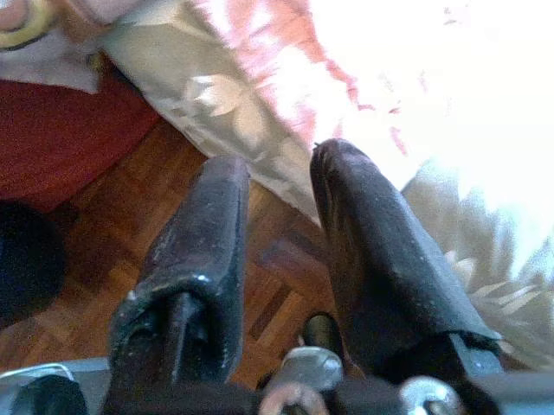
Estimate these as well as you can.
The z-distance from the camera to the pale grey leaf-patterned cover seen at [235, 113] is 31.1 centimeters.
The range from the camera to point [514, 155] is 26.4 centimeters.
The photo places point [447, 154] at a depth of 26.8 centimeters.
